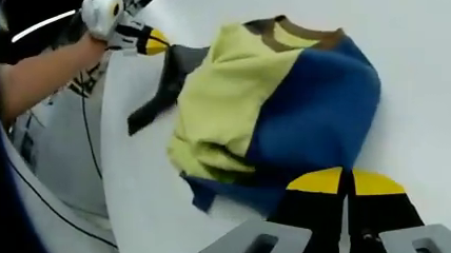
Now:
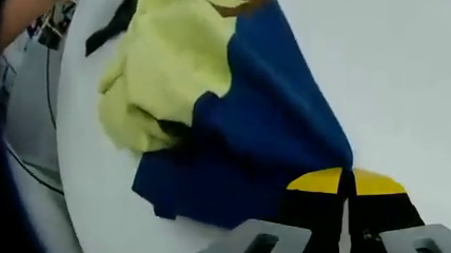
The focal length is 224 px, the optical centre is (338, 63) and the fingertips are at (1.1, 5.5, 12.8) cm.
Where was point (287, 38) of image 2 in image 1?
[365, 70]
